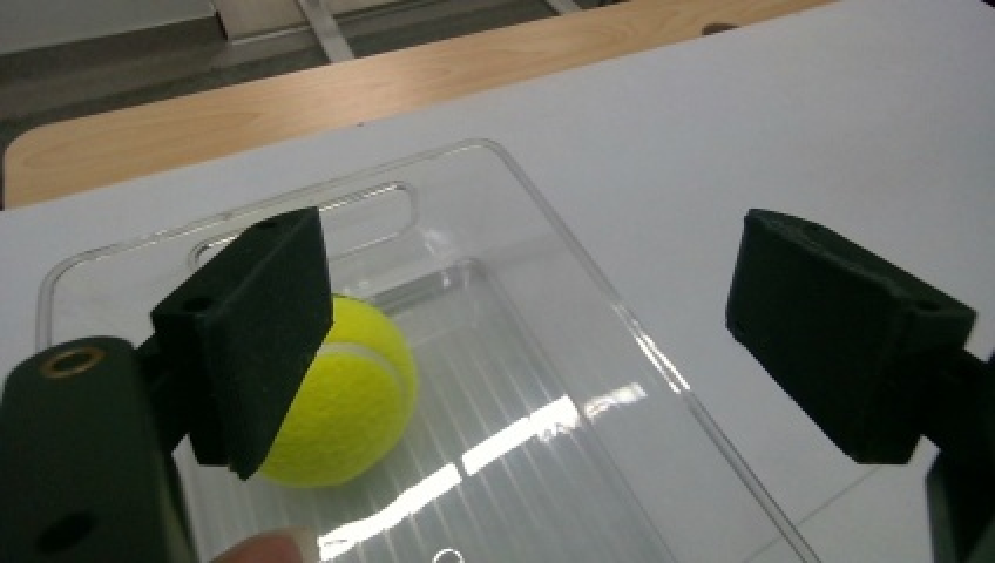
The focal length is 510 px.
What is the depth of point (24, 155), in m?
0.317
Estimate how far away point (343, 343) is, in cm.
15.7
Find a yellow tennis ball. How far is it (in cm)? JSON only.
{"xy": [339, 407], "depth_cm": 15.3}
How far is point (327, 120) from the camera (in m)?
0.351
